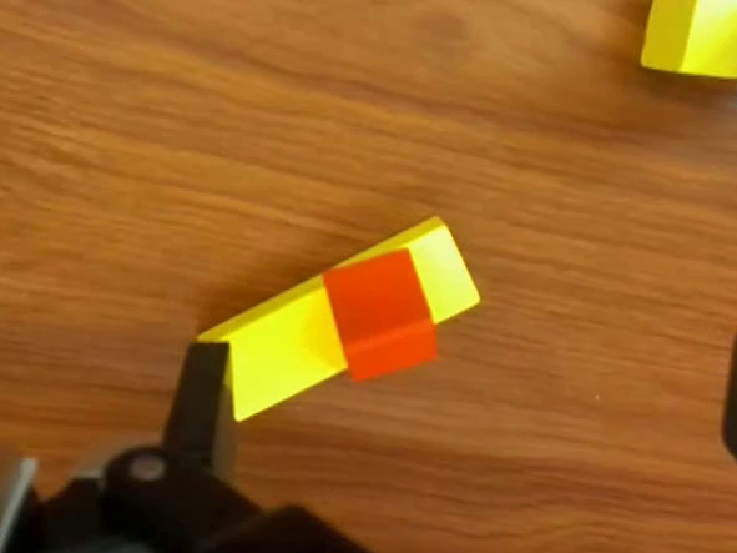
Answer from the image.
The distance from the camera to pixel [155, 543] is 10.3 cm.
In the real scene, pixel [155, 543] and pixel [604, 155] are separated by 24.0 cm, point to point.
The z-distance from the camera to pixel [604, 155] is 30.8 cm.
Between pixel [586, 317] and pixel [666, 281], the distance is 3.0 cm.
In this image, the depth of pixel [384, 272] is roughly 28.4 cm.
Pixel [627, 274] appears at a camera distance of 32.3 cm.
